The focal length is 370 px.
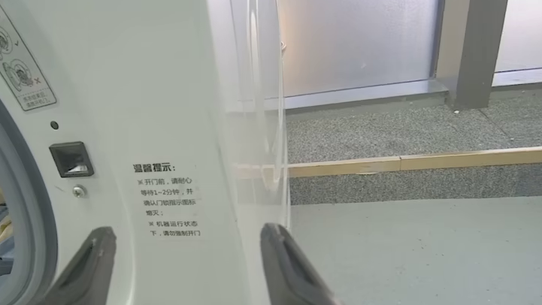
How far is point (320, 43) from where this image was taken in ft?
3.821

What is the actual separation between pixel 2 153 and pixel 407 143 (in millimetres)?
926

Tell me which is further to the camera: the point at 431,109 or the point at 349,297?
the point at 431,109

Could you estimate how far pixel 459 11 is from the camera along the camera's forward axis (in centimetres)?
104.9

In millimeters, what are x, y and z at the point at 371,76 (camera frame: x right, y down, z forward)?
(289, -224, 1216)

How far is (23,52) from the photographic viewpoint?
0.176m

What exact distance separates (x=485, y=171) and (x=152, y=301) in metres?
0.902

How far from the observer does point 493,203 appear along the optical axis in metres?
0.947

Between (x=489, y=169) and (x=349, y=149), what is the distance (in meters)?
0.297

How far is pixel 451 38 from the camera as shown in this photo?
1106 mm

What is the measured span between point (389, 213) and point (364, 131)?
0.236 meters

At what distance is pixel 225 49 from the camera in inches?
7.04

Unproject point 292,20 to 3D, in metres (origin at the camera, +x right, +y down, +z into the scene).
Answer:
(0.053, -0.375, 1.126)

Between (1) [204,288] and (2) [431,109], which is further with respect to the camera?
(2) [431,109]

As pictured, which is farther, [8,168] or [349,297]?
[349,297]

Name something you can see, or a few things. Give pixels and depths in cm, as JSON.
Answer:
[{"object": "dark pillar", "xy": [476, 6], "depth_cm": 101.2}, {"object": "wooden strip", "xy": [459, 159], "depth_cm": 93.3}, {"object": "machine", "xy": [187, 234], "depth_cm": 20.2}]

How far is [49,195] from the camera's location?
0.724 ft

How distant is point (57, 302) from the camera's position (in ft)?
0.221
